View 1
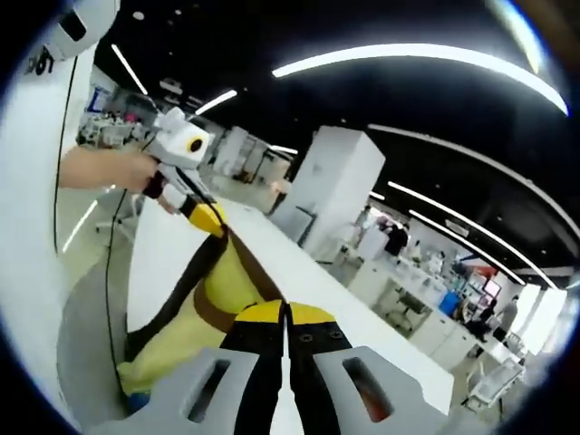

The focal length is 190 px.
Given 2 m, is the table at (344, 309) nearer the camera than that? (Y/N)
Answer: Y
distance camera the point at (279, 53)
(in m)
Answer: 2.07 m
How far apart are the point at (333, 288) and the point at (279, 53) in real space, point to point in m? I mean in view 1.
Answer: 3.05 m
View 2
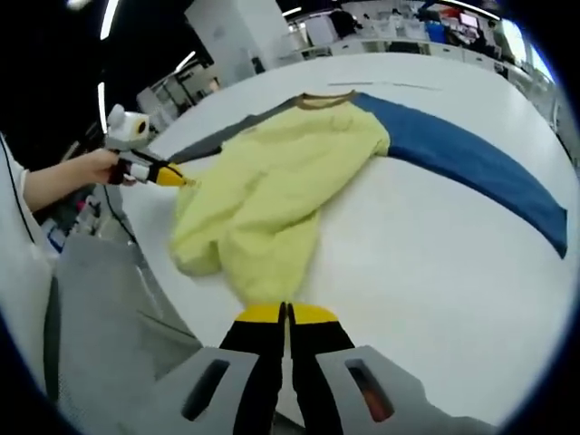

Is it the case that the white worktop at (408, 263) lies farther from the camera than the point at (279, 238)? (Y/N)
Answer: N
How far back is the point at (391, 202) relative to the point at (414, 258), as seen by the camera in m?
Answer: 0.04 m
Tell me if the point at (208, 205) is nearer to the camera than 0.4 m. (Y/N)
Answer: Y
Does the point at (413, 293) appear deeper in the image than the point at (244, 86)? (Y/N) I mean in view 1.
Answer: N
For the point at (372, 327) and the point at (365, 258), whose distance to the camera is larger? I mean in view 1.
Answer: the point at (365, 258)
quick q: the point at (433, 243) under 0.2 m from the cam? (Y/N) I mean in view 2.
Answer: Y
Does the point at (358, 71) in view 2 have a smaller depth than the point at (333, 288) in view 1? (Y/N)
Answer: Y
